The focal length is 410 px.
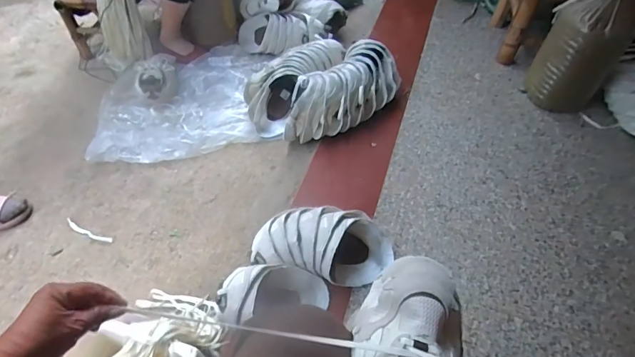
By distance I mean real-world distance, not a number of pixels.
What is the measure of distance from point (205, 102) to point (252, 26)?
40.4 cm

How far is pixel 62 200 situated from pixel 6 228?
0.152 meters

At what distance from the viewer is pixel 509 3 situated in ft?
5.322

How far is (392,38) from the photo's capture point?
1.627 m

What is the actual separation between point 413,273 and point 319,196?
61.1 cm

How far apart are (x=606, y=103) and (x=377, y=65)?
2.687 feet

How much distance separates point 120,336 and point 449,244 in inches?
29.95

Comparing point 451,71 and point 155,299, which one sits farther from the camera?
point 451,71

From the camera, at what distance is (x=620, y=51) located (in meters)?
1.234

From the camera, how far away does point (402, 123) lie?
1.316 m

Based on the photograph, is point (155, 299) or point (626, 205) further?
point (626, 205)

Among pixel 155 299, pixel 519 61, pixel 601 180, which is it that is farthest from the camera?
pixel 519 61

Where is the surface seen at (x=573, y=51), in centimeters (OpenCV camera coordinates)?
(78.6, -38.8, 125.0)

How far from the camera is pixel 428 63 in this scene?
1529mm

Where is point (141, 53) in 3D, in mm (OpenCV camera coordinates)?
(-687, -489, 1593)

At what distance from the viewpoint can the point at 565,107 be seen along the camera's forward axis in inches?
54.71

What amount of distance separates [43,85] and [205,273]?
1125mm

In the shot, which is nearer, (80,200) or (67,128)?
(80,200)

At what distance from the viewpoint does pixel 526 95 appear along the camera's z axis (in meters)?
1.439

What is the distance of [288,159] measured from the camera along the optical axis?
3.986 ft

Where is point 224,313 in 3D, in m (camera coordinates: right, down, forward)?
(-0.189, 0.274, 0.827)

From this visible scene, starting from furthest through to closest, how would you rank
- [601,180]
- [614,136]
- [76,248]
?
1. [614,136]
2. [601,180]
3. [76,248]

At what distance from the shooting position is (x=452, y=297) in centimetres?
47.8
